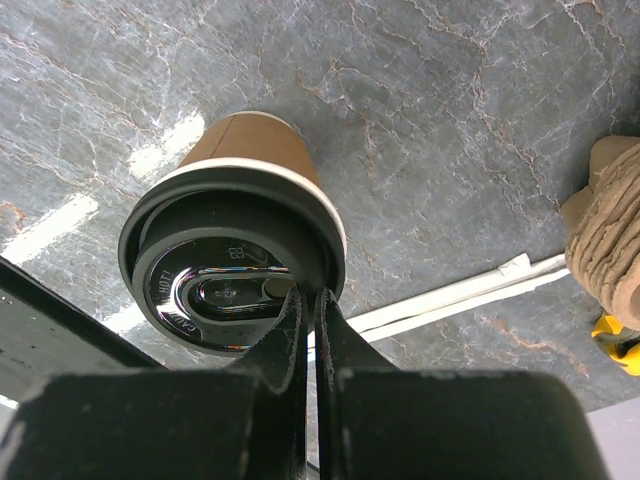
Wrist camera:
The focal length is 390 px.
the point at (233, 128) or the point at (427, 190) nearer camera - the point at (233, 128)
3D dist the point at (328, 274) to the point at (202, 95) - 0.13 meters
the point at (292, 170) depth from viewpoint - 0.14 meters
shallower of the point at (328, 274) and the point at (202, 95) - the point at (328, 274)
measured depth of the point at (181, 304) - 0.15 meters
depth to the point at (552, 41) - 0.21 meters
